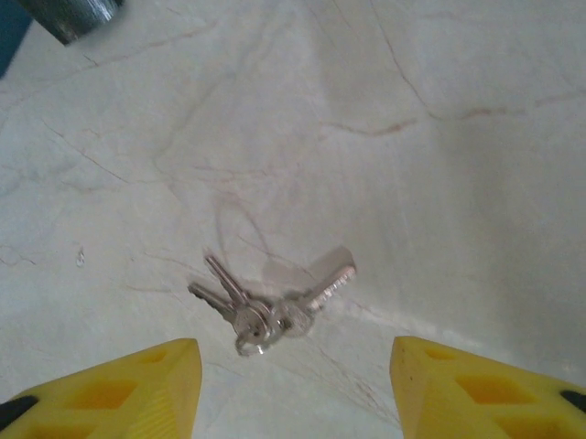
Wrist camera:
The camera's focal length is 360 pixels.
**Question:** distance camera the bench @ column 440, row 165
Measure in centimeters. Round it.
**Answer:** The camera is 11 cm from the bench @ column 440, row 165.

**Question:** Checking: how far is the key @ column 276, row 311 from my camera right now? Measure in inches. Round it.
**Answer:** 5 in or so.

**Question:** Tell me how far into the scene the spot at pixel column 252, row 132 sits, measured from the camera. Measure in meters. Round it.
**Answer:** Around 0.13 m.

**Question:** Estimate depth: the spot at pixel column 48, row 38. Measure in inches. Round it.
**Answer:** It's 6 in away.

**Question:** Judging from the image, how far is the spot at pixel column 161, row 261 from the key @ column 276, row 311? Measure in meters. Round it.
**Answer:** My estimate is 0.06 m.

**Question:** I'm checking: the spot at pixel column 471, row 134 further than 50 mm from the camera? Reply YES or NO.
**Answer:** YES

